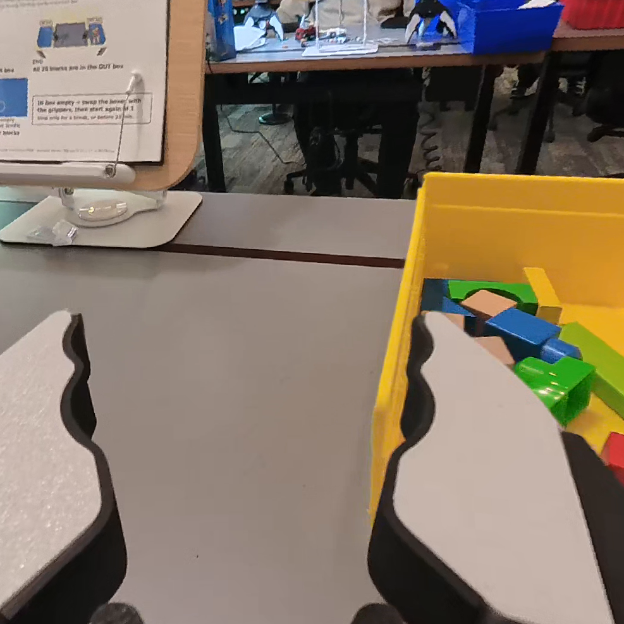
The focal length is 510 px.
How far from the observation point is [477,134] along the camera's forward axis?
196.3cm

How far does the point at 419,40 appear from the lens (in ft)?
5.703

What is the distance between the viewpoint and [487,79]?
1.849 meters

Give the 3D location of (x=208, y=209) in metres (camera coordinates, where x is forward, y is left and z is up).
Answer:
(0.644, 0.139, 0.128)

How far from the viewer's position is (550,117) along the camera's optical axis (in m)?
3.753

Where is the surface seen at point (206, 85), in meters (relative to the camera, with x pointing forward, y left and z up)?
(1.723, 0.374, 0.755)

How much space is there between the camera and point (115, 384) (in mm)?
367

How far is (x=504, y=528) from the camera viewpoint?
0.073 meters

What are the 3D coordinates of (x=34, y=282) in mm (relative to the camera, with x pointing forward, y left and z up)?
(493, 290, 29)

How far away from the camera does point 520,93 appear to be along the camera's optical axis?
377.4 cm

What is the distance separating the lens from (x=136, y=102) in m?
0.464

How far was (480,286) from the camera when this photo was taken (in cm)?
42.4
